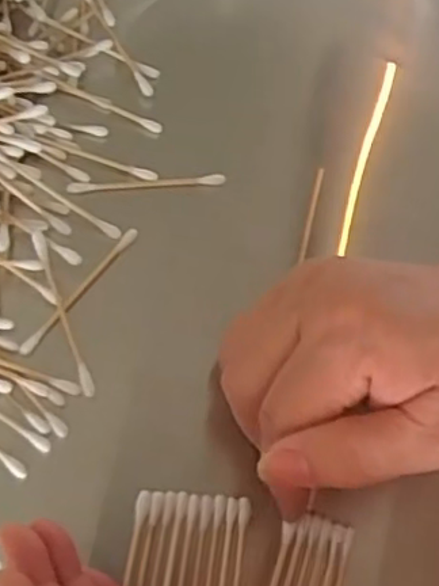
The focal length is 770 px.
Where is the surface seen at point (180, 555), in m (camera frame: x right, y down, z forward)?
(-0.014, 0.094, 0.284)

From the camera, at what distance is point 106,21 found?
1.216 ft

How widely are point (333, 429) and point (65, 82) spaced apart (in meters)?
0.207

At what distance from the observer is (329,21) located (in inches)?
17.35

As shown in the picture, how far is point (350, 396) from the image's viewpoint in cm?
25.7

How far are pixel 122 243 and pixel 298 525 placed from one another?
135 mm

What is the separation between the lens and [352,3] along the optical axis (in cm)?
43.4

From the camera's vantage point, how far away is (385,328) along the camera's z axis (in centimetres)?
25.2

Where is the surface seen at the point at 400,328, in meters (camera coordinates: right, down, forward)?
(0.059, 0.011, 0.253)

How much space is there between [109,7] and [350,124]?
0.175m

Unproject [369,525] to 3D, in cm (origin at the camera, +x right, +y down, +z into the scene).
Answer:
(5.6, 8.7, 29.6)

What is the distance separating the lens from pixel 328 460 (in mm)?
252

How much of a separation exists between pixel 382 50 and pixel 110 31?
175 mm

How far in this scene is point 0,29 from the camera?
35.1 centimetres

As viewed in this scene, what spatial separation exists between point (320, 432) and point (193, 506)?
6.7 centimetres

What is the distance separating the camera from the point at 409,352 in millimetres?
251

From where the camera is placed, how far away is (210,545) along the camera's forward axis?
11.29 inches

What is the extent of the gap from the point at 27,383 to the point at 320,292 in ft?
0.393
